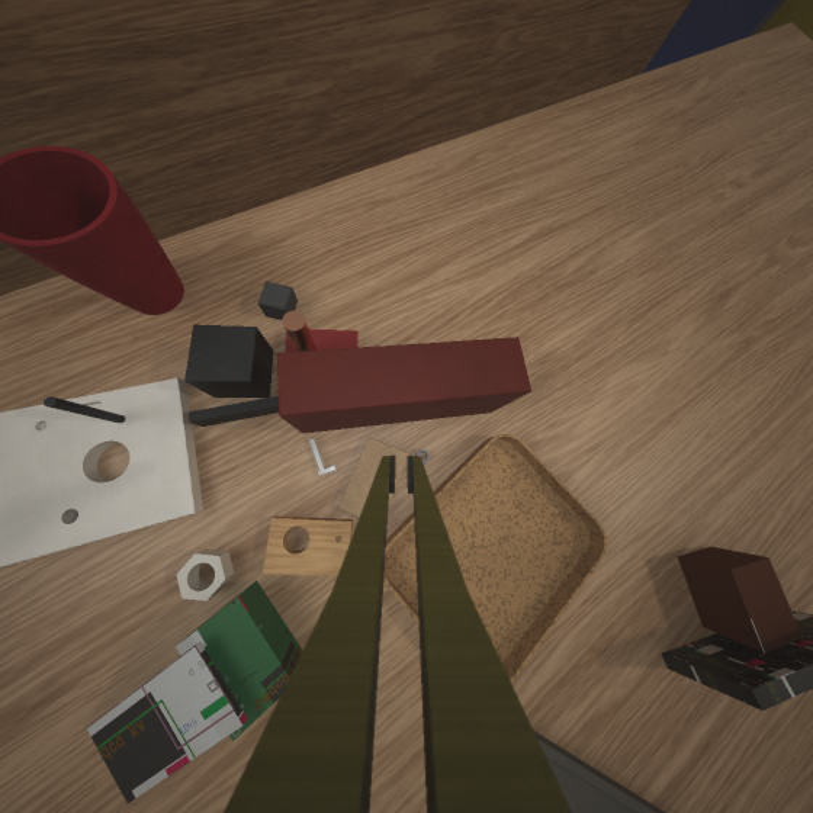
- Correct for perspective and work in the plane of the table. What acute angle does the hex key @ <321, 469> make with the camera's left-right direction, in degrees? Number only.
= 68
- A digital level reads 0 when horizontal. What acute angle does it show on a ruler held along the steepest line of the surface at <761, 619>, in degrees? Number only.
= 0
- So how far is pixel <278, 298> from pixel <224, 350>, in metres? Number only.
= 0.078
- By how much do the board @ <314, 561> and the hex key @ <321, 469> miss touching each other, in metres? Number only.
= 0.036
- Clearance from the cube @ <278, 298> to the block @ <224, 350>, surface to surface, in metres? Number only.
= 0.035
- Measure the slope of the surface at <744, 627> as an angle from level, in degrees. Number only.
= 90
